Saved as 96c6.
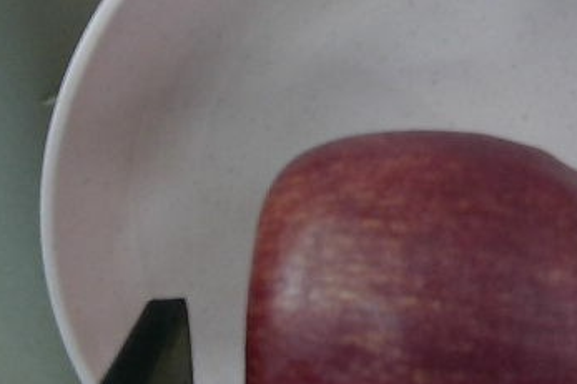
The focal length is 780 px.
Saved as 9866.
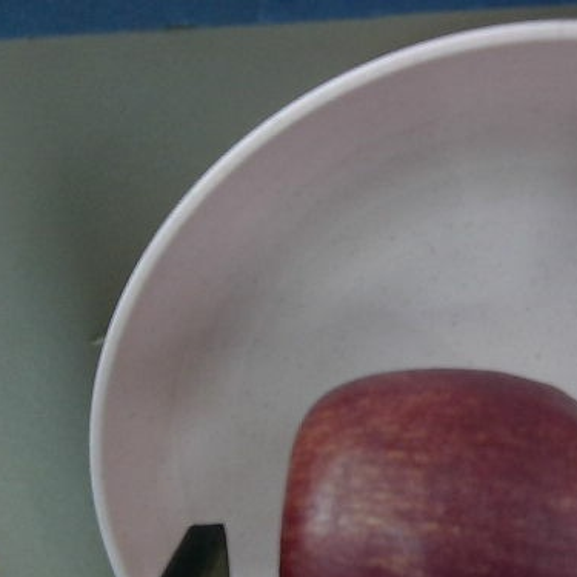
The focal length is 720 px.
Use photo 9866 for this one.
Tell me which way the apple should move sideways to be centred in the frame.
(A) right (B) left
B
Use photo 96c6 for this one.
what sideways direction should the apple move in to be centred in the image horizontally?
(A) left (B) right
A
